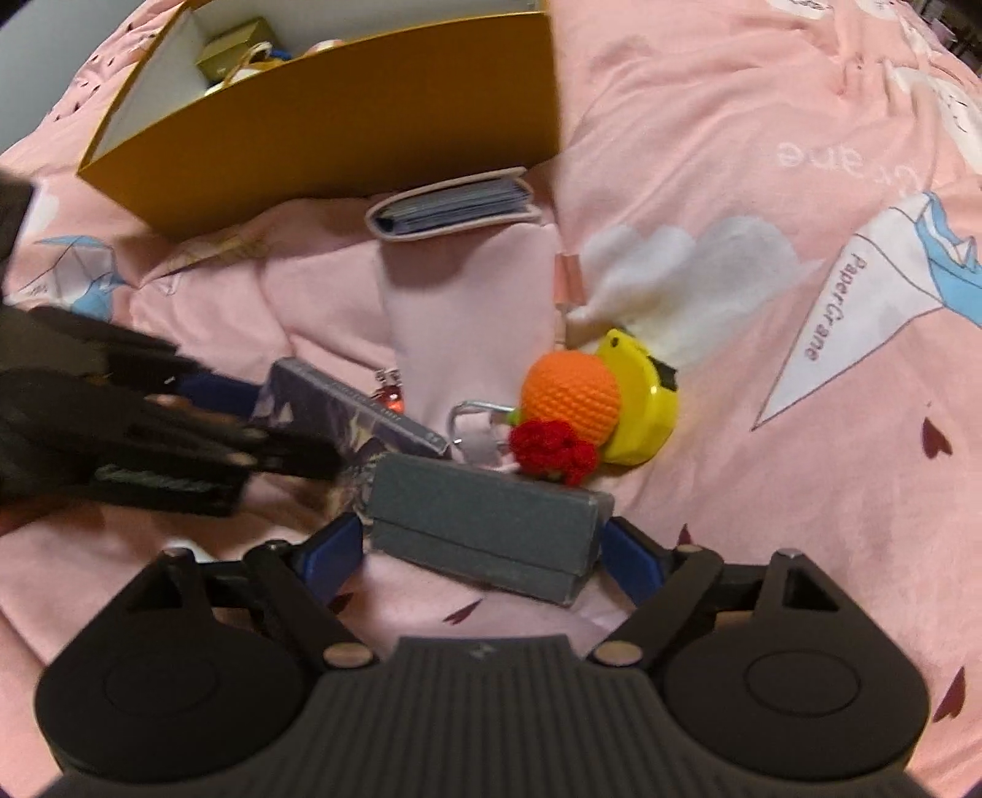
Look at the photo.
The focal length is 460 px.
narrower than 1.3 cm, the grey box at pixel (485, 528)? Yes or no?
No

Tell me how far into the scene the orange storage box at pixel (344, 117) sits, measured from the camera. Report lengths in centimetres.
18.8 cm

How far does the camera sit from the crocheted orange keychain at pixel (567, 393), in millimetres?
170 mm

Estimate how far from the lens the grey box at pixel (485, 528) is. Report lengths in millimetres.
126 mm

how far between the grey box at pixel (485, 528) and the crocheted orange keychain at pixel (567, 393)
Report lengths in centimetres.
6.6 cm

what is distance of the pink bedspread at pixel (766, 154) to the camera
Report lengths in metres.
0.154 m

